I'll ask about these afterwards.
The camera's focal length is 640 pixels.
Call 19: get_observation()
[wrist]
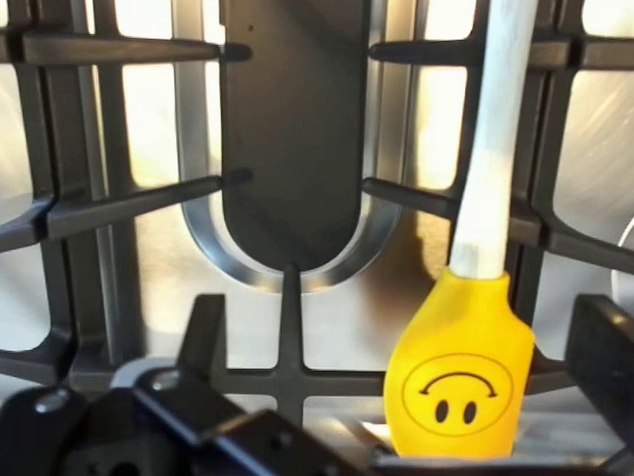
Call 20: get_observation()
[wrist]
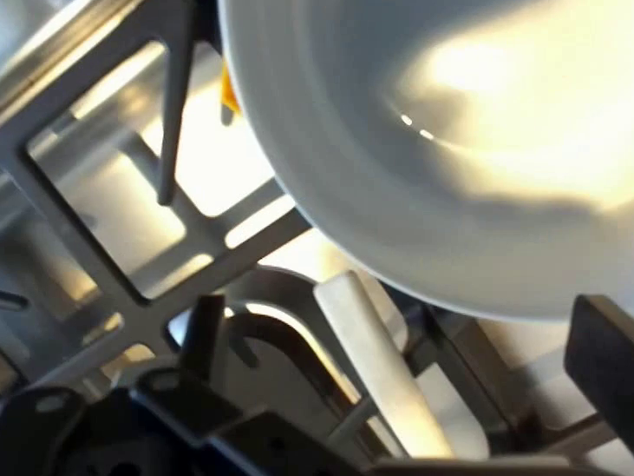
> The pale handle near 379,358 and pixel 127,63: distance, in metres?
0.173
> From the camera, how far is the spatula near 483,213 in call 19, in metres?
0.199
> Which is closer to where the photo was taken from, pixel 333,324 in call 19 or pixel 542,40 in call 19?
pixel 542,40 in call 19
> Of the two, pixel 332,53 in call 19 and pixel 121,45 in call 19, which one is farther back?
pixel 332,53 in call 19
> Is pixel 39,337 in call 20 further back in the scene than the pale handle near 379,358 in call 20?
yes
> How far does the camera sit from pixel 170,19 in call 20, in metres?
0.255
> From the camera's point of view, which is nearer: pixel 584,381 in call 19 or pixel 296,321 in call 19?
pixel 584,381 in call 19
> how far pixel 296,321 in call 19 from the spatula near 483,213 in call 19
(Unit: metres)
0.120
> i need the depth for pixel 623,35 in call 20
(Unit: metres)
0.249
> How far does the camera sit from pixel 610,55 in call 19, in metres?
0.255
